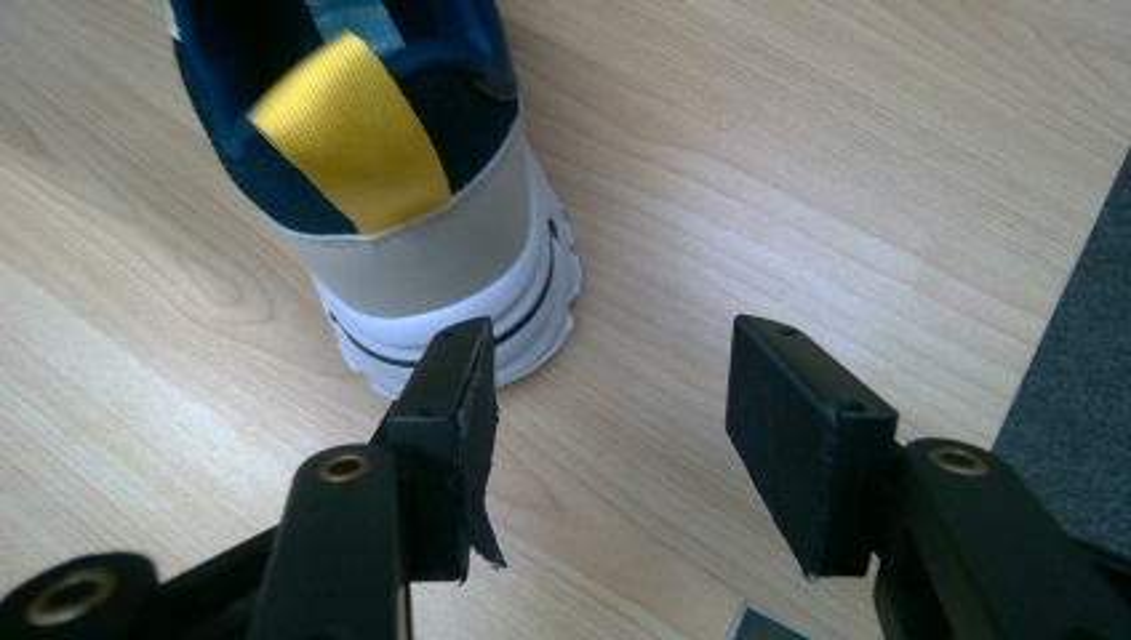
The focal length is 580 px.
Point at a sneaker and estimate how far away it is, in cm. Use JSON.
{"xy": [356, 92], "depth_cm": 8.6}
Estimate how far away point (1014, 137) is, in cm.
20.5
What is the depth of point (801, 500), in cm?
7.9
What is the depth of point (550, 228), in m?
0.175
